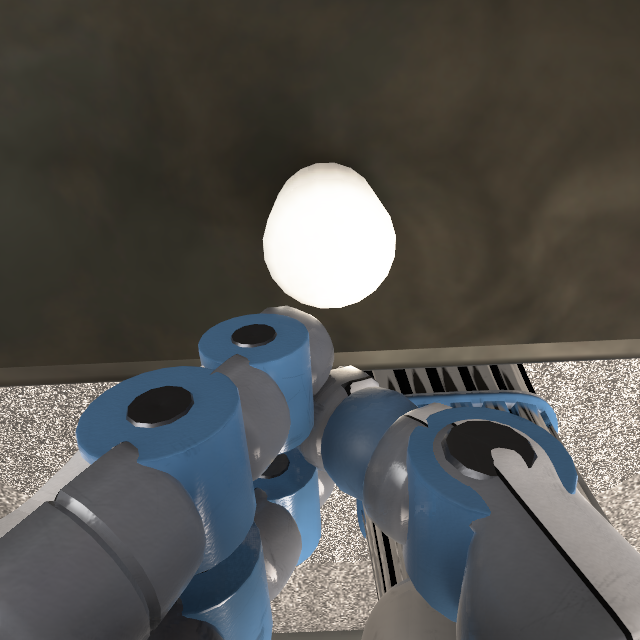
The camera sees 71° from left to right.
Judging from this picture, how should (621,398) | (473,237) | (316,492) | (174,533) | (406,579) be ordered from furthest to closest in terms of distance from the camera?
(621,398) → (406,579) → (473,237) → (316,492) → (174,533)

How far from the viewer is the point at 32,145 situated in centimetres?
17.7

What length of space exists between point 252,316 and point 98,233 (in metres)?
0.130

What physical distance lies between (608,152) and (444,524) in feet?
0.578

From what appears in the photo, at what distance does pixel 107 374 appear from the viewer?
22.2cm

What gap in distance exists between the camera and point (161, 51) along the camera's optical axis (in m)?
0.163

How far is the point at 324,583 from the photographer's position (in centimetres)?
159.4

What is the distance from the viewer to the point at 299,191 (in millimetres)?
140

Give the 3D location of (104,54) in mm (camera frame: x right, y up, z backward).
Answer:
(-78, 96, -164)

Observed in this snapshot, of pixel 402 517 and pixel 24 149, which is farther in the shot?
pixel 24 149

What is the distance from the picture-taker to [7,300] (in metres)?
0.205

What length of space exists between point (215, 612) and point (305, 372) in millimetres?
42

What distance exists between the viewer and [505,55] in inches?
6.49

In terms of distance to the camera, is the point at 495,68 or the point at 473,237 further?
the point at 473,237

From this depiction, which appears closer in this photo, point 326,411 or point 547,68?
point 326,411

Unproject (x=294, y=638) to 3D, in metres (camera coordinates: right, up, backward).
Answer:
(-0.096, -1.197, -1.695)

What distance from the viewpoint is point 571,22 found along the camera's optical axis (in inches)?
6.32

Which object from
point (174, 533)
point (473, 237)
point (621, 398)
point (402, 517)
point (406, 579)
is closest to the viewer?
point (174, 533)

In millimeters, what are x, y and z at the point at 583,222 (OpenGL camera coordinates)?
(112, 41, -191)

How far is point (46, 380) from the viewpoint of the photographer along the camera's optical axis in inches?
8.81

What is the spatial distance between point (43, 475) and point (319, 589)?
0.999 metres

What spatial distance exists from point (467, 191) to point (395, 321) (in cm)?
6.4

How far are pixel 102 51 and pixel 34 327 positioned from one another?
12.4 centimetres
